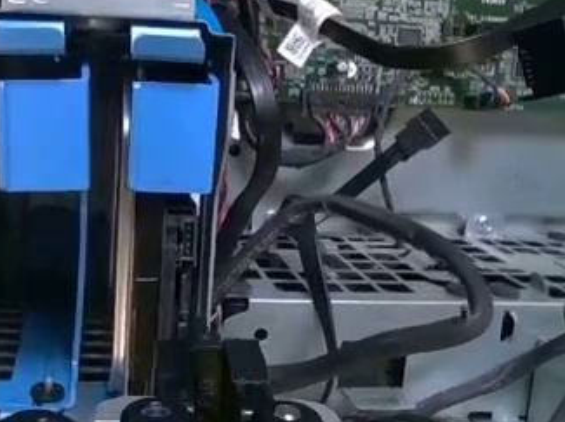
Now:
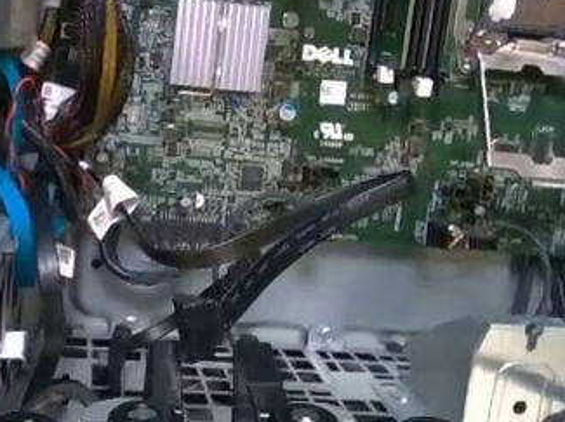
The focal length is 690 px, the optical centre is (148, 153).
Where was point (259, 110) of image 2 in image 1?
out of view
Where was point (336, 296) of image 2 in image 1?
[494, 180]
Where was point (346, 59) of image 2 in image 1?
out of view
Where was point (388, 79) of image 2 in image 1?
out of view
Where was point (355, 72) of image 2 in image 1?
out of view
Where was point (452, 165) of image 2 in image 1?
out of view
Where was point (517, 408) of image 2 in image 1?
out of view
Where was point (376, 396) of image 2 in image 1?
out of view
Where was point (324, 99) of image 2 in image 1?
out of view
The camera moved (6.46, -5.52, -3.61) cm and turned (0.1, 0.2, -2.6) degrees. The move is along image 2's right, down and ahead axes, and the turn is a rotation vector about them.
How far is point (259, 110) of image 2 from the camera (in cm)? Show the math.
Same point in image 1: out of view, so can't triangulate
Estimated depth ≈ 33.2 cm
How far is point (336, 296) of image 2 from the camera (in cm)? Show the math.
Same point in image 1: (494, 180)
Lens distortion: small
Corrected for the turn = (494, 180) rotated by (-0.1, -0.2, 2.6) degrees = (489, 197)
Shift in x = 489 − 336 = 153 px
Pixels from centre = 489 − 148 = 341 px
Depth = (focal length × move right − pixels from centre × move ahead) ÷ shift = (690 × 6.46 − 341 × (-3.61)) ÷ 153 = (4457.4 − (-1231.01)) ÷ 153 = 5688.41 ÷ 153 = 37.2 cm
